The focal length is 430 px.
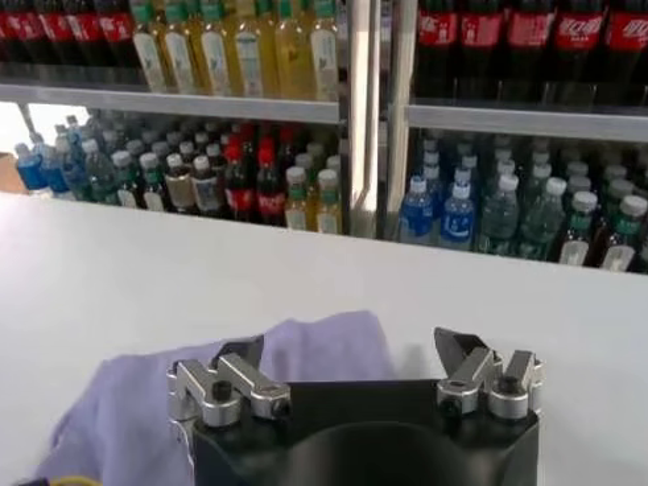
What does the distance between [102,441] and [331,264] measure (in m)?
0.151

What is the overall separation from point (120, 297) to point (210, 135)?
90.1 centimetres

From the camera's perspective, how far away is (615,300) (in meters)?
0.236

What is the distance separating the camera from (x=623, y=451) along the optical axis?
0.169m

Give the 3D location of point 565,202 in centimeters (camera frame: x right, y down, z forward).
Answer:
(45.8, -7.6, 79.9)

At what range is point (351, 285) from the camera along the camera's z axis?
0.258 metres

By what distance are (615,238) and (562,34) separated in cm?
37.0

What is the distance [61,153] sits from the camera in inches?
42.42

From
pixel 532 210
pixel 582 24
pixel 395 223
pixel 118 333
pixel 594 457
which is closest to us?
pixel 594 457

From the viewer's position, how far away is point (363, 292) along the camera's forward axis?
25.3cm

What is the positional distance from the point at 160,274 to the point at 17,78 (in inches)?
39.93

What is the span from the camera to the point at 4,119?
6.398ft

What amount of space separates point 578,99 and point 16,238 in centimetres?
77.2

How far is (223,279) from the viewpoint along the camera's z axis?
27.1 cm

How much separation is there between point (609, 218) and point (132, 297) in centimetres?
82.6

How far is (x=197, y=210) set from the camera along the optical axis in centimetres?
102.0

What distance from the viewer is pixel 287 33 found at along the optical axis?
77.4cm

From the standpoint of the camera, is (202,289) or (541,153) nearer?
(202,289)

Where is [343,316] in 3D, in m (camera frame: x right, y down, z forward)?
(0.011, 0.040, 0.237)

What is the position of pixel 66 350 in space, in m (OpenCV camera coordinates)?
(-0.135, 0.056, 0.230)

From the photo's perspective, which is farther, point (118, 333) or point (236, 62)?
point (236, 62)

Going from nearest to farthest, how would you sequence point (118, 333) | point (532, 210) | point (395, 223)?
point (118, 333) < point (532, 210) < point (395, 223)

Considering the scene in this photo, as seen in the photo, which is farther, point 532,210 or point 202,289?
point 532,210
